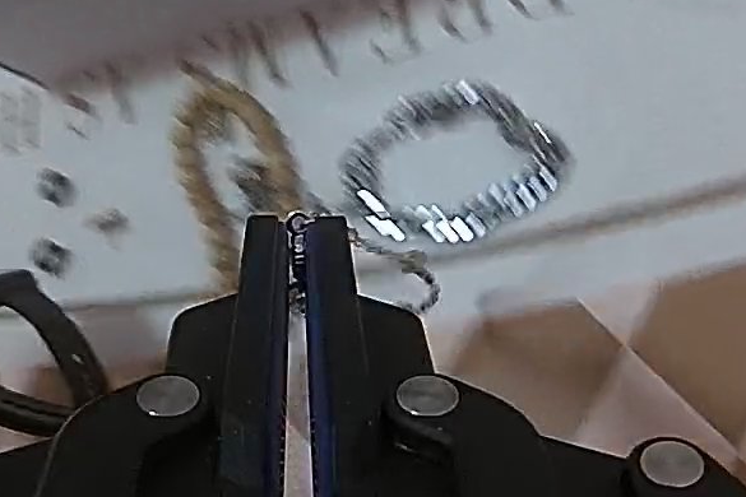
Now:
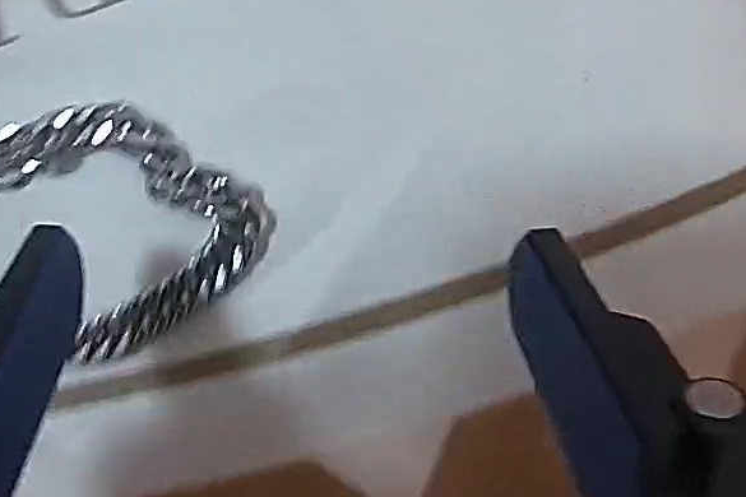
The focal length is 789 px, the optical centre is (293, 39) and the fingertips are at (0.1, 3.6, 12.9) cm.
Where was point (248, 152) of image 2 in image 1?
[562, 121]
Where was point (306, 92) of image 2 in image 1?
[596, 89]
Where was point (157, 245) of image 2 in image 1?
[510, 170]
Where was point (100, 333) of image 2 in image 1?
[471, 220]
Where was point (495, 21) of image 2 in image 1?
[703, 57]
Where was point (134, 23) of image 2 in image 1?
[498, 43]
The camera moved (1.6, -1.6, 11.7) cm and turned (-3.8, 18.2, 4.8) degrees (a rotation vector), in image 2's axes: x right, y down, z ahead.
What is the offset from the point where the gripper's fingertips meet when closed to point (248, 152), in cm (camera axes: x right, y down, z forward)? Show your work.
Same point in image 1: (562, 121)
Lens distortion: small
With the camera's turn undone = (562, 121) rotated by (3.8, -18.2, -4.8) degrees = (305, 54)
Parallax in y = 54 − 152 = -98 px
Pixels from centre = 54 − 39 = 15 px
Depth = (focal length × move down − pixels from centre × move ahead) / parallax = (789 × (-1.6) − 15 × 11.7) / (-98) = (-1262.4 − 175.5) / (-98) = -1437.9 / (-98) = 14.7 cm
Right of the camera = (x − centre x) × depth / focal length = (248 − 293) × 14.7 / 789 = -0.8 cm
Down from the camera = (y − centre y) × depth / focal length = (152 − 39) × 14.7 / 789 = 2.1 cm
From the fingertips = (right, down, depth) − fingertips = (-0.8, 2.1, 14.7) − (0.1, 3.6, 12.9) = (-0.9, -1.5, 1.8) cm
If I closed now, would that point be between the fingertips? no
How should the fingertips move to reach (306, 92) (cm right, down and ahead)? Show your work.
Same point in image 1: (596, 89)
Lens distortion: large, but it has little effect on this depth
With the camera's turn undone = (596, 89) rotated by (3.8, -18.2, -4.8) degrees = (332, 21)
Parallax in y = 21 − 92 = -71 px
Pixels from centre = 21 − 39 = -18 px
Depth = (focal length × move down − pixels from centre × move ahead) / parallax = (789 × (-1.6) − (-18) × 11.7) / (-71) = (-1262.4 − (-210.6)) / (-71) = -1051.8 / (-71) = 14.8 cm
Right of the camera = (x − centre x) × depth / focal length = (306 − 293) × 14.8 / 789 = 0.2 cm
Down from the camera = (y − centre y) × depth / focal length = (92 − 39) × 14.8 / 789 = 1.0 cm
From the fingertips = (right, down, depth) − fingertips = (0.2, 1.0, 14.8) − (0.1, 3.6, 12.9) = (0.1, -2.6, 1.9) cm
If I closed now, would that point be between the fingertips? no
